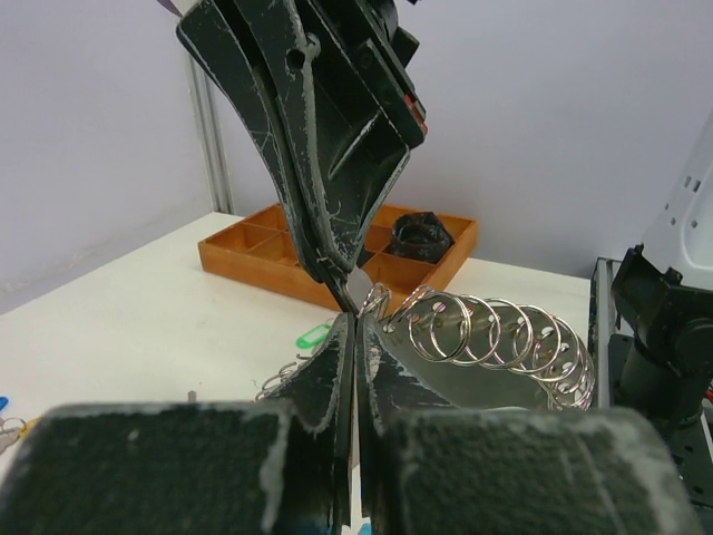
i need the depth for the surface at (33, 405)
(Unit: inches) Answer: About 17.0 in
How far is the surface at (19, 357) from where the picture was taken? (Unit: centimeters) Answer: About 49.8 cm
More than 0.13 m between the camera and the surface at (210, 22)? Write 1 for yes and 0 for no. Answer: 1
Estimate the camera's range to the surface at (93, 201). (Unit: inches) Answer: About 27.1 in
